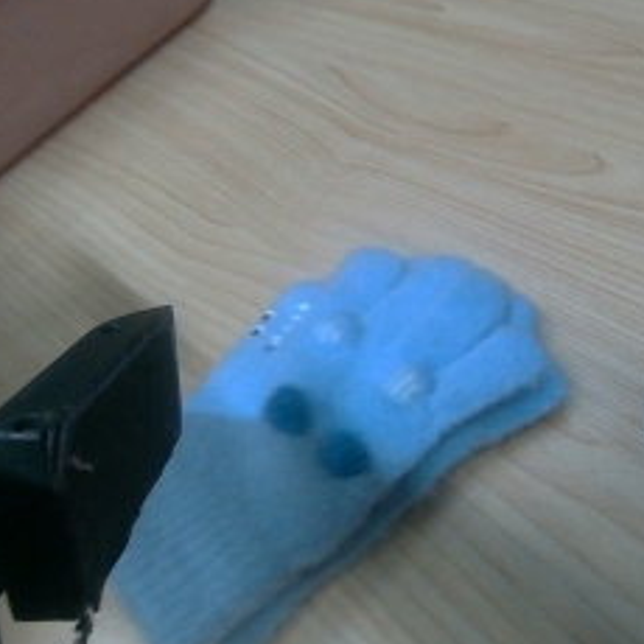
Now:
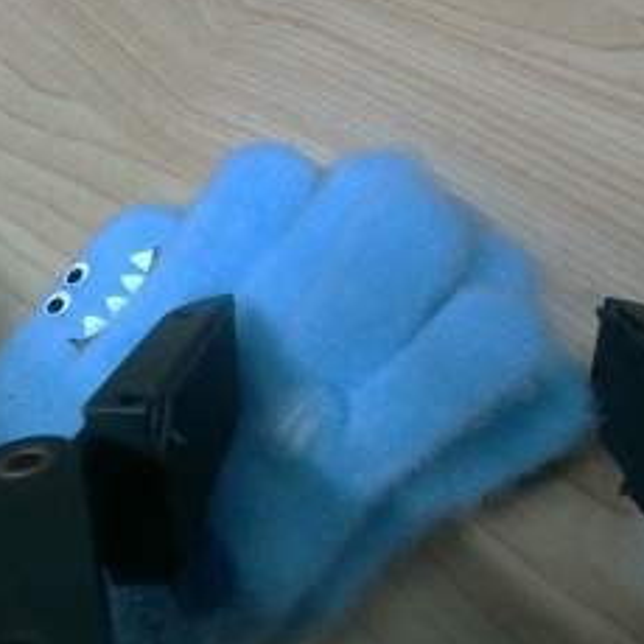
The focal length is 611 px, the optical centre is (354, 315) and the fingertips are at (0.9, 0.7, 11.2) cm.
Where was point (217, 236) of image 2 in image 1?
[343, 298]
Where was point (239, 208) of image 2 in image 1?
[355, 284]
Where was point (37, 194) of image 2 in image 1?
[218, 285]
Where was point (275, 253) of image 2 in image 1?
[378, 307]
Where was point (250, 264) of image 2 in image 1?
[362, 313]
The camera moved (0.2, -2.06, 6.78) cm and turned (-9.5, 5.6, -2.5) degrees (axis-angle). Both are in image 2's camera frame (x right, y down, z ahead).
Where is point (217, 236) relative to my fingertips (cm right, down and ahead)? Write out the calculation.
In image 1: (343, 298)
Lens distortion: small
Corrected for the turn = (343, 298) rotated by (9.5, -5.6, 2.5) degrees = (285, 193)
Shift in x = 285 - 217 = 68 px
Pixels from centre = 285 - 354 = -69 px
Depth = (focal length × move right - pixels from centre × move ahead) / shift = (611 × 0.2 - (-69) × 6.78) / 68 = (122.2 - (-467.82)) / 68 = 590.02 / 68 = 8.7 cm
Right of the camera = (x - centre x) × depth / focal length = (217 - 354) × 8.7 / 611 = -2.0 cm
Down from the camera = (y - centre y) × depth / focal length = (236 - 315) × 8.7 / 611 = -1.1 cm
From the fingertips = (right, down, depth) - fingertips = (-2.0, -1.1, 8.7) - (0.9, 0.7, 11.2) = (-2.9, -1.8, -2.5) cm
Would the fingertips close on that exact spot? no
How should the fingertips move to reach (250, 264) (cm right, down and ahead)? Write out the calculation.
In image 1: (362, 313)
Lens distortion: small
Corrected for the turn = (362, 313) rotated by (9.5, -5.6, 2.5) degrees = (304, 209)
Shift in y = 209 - 264 = -55 px
Pixels from centre = 209 - 315 = -106 px
Depth = (focal length × move down - pixels from centre × move ahead) / shift = (611 × (-2.06) - (-106) × 6.78) / (-55) = (-1258.66 - (-718.68)) / (-55) = -539.98 / (-55) = 9.8 cm
Right of the camera = (x - centre x) × depth / focal length = (250 - 354) × 9.8 / 611 = -1.7 cm
Down from the camera = (y - centre y) × depth / focal length = (264 - 315) × 9.8 / 611 = -0.8 cm
From the fingertips = (right, down, depth) - fingertips = (-1.7, -0.8, 9.8) - (0.9, 0.7, 11.2) = (-2.6, -1.5, -1.4) cm
Would the fingertips close on that exact spot? no
